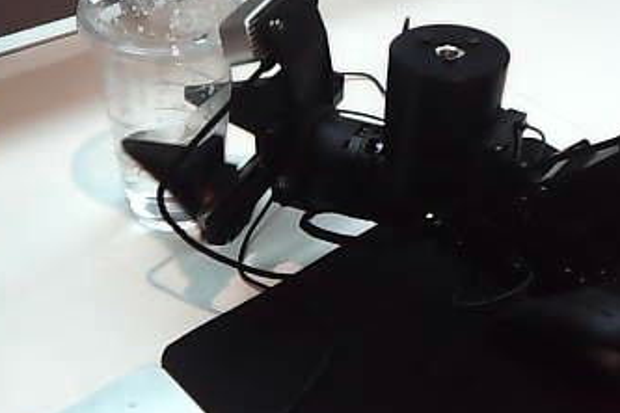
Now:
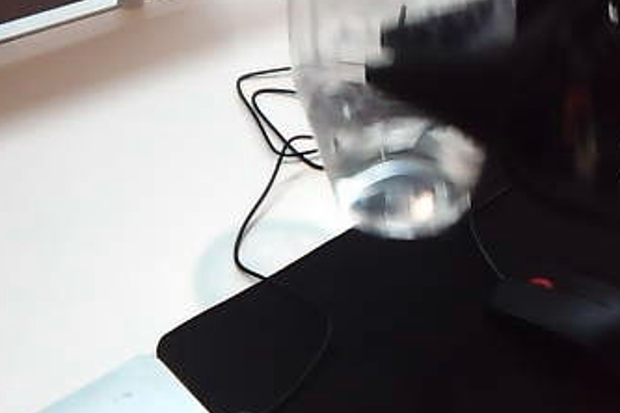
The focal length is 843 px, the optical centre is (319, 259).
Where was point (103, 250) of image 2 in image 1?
[107, 260]
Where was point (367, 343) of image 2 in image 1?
[371, 353]
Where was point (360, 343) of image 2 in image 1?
[363, 353]
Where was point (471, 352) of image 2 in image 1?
[475, 363]
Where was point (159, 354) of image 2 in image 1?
[163, 364]
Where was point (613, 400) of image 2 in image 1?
[616, 411]
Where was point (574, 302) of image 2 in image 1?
[577, 312]
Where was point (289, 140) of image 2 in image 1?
hidden
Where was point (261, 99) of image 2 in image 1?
hidden
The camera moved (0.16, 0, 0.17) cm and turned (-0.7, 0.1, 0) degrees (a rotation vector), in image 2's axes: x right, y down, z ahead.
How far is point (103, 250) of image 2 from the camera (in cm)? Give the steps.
Match in image 1: (107, 260)
Lens distortion: small
With the camera's turn undone = (107, 260) rotated by (0.7, -0.1, 0) degrees = (105, 250)
Shift in x = 105 - 103 = 2 px, too small to triangulate
Estimated depth ≈ 54.1 cm
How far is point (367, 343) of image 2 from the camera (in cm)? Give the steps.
Match in image 1: (371, 353)
Lens distortion: small
With the camera's turn undone = (371, 353) rotated by (0.7, -0.1, 0) degrees = (369, 343)
Shift in x = 369 - 367 = 2 px, too small to triangulate
Estimated depth ≈ 49.7 cm
